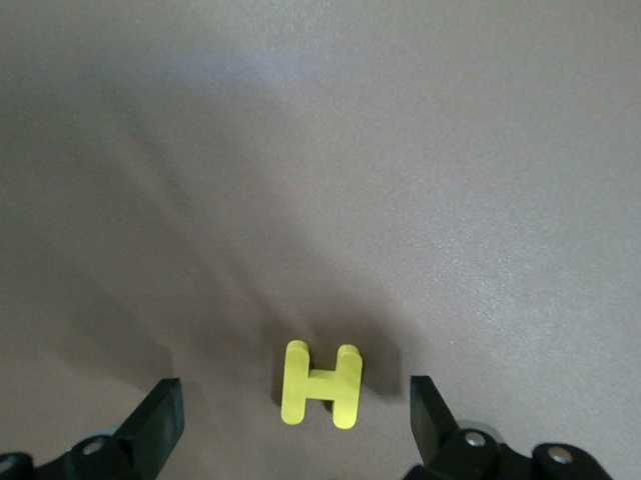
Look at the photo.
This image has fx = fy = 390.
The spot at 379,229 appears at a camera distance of 15 cm.
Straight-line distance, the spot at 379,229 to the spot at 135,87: 11 cm.
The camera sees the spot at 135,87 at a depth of 14 cm.
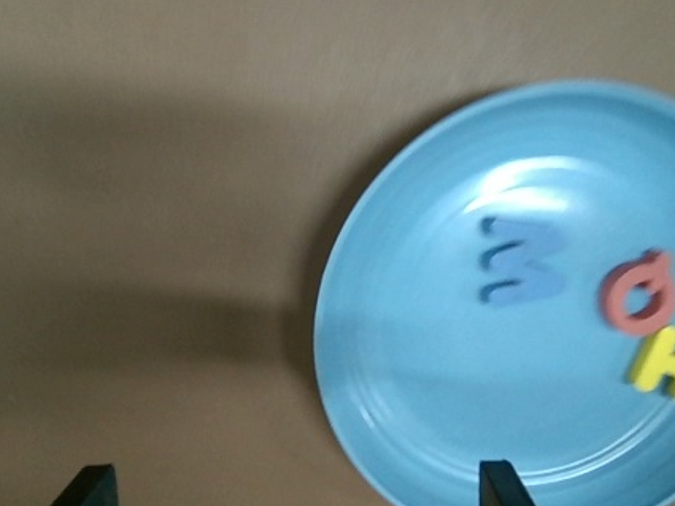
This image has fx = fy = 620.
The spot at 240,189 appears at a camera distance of 25 cm.
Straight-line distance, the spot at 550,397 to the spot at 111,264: 20 cm.
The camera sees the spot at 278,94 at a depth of 24 cm.
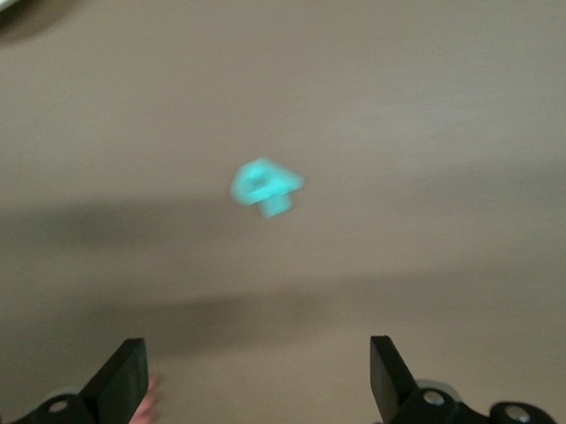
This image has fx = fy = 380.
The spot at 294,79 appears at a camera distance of 25 cm.
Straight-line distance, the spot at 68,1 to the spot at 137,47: 5 cm.
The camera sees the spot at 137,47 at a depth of 25 cm.
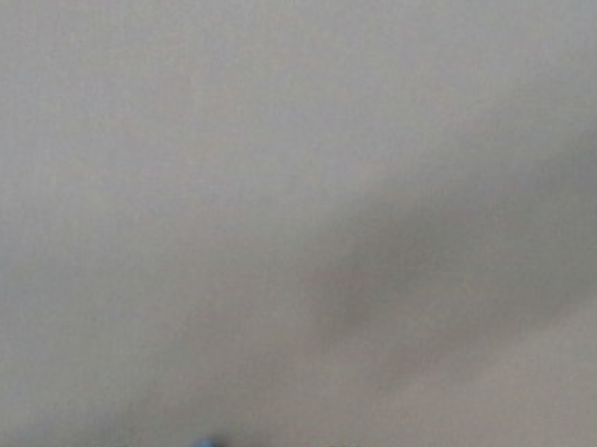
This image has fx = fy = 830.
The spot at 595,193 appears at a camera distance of 23 cm.
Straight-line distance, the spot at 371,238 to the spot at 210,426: 7 cm.
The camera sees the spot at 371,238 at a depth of 23 cm.
